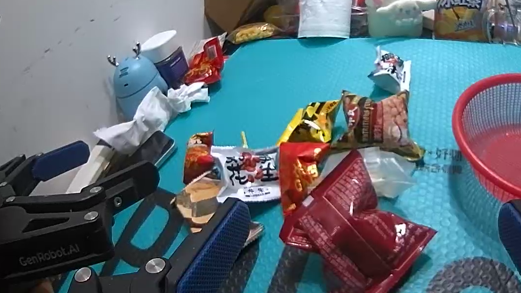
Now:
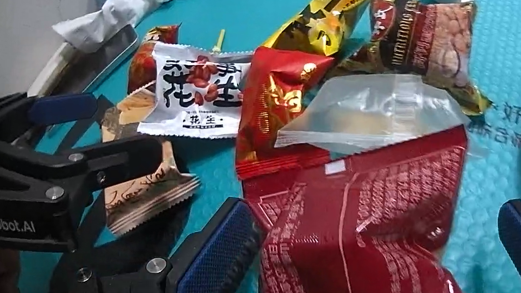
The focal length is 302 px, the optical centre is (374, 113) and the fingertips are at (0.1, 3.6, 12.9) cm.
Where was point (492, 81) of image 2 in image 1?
[426, 136]
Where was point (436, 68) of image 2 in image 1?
[388, 138]
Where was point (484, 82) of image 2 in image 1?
[421, 138]
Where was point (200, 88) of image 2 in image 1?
[251, 172]
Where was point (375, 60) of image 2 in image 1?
[352, 140]
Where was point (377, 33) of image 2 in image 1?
[351, 124]
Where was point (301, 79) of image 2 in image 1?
[314, 158]
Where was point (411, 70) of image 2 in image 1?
[373, 142]
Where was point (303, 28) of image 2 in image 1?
[306, 127]
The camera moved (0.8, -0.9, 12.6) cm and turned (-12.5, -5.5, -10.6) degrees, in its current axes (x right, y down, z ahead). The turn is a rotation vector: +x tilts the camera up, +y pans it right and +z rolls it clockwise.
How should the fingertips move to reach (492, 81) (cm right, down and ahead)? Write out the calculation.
Same point in image 1: (426, 136)
Lens distortion: too large to triangulate
Depth ≈ 19.9 cm
Right of the camera ≈ 8.3 cm
Down from the camera ≈ -2.2 cm
From the fingertips = (right, down, depth) − fingertips = (8.3, -2.2, 19.9) − (0.1, 3.6, 12.9) = (8.2, -5.8, 7.0) cm
Between the fingers? no
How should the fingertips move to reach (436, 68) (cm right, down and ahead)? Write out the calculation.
Same point in image 1: (388, 138)
Lens distortion: too large to triangulate
Depth ≈ 16.5 cm
Right of the camera = (x − centre x) × depth ÷ focal length = (436 − 374) × 16.5 ÷ 302 = 3.4 cm
Down from the camera = (y − centre y) × depth ÷ focal length = (68 − 113) × 16.5 ÷ 302 = -2.5 cm
From the fingertips = (right, down, depth) − fingertips = (3.4, -2.5, 16.5) − (0.1, 3.6, 12.9) = (3.3, -6.1, 3.6) cm
Between the fingers? no
